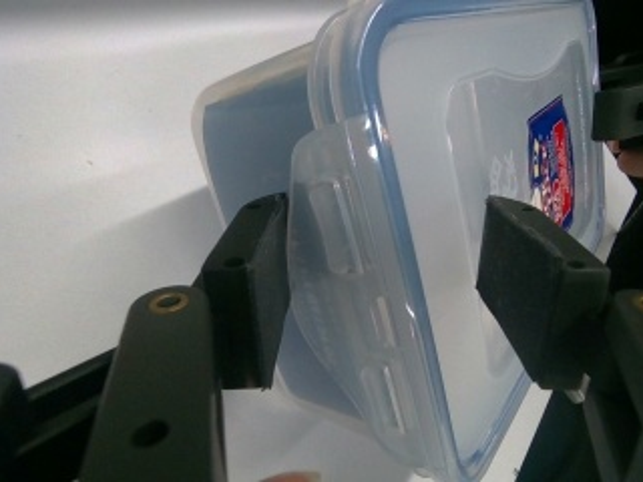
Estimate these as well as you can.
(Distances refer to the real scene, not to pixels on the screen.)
The vector from the spot at pixel column 609, row 428 to the spot at pixel column 418, row 386 has a length of 0.05 metres.
The estimated depth of the spot at pixel column 5, row 258 from the camera is 0.13 metres.
Of the spot at pixel column 185, row 35 and the spot at pixel column 609, row 428, nearest the camera position is the spot at pixel column 609, row 428.
